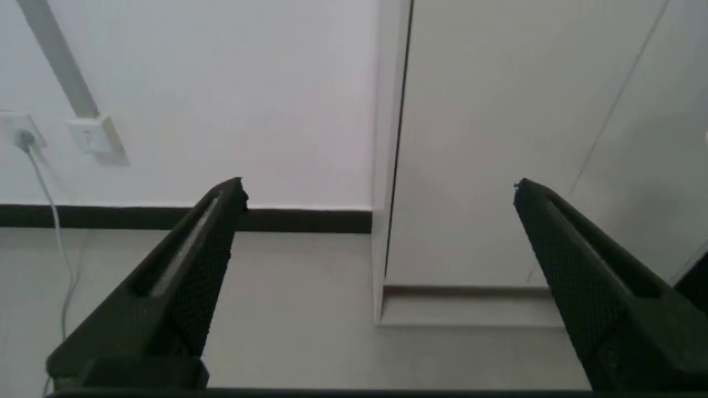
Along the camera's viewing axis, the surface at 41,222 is 68.7 centimeters out.
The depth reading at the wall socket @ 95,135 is 56.2 centimeters.
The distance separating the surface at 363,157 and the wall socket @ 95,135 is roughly 42.9 centimeters.
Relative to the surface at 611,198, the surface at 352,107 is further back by 15.5 centimeters.
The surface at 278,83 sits 53.2 centimeters from the camera.
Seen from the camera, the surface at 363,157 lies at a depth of 61.0 centimeters.
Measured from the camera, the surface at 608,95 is 32.3 centimeters away.
